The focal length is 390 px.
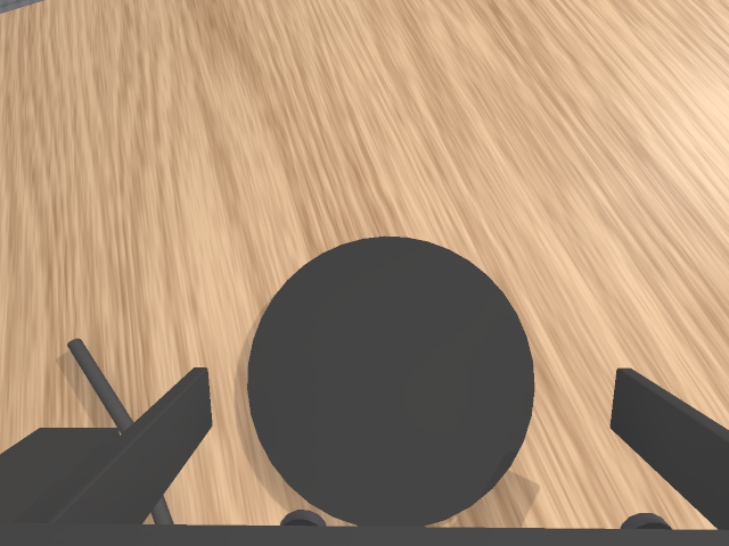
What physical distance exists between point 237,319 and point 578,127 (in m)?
0.16

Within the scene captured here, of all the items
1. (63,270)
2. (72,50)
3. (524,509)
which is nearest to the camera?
(524,509)

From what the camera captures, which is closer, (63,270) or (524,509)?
(524,509)

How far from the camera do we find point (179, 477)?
122mm

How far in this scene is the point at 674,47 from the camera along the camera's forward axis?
170 millimetres

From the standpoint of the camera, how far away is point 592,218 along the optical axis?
0.14 meters

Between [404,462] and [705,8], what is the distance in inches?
9.35

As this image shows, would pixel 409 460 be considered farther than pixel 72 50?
No

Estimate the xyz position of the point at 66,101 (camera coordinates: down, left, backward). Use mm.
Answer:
(-85, 148, -191)

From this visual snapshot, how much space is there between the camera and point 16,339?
14.5 cm

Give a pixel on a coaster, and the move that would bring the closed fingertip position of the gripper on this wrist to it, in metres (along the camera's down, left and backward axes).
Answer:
(391, 382), offset (0.002, 0.003, -0.020)

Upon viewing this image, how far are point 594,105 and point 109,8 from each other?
0.845 feet

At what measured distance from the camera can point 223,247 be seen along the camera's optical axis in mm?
152

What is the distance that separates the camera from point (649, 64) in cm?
16.8

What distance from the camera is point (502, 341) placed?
12.5 cm

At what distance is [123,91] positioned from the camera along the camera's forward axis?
0.624 ft

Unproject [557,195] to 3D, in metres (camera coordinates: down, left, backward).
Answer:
(-0.030, -0.074, -0.148)

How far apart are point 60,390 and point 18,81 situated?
6.73 inches
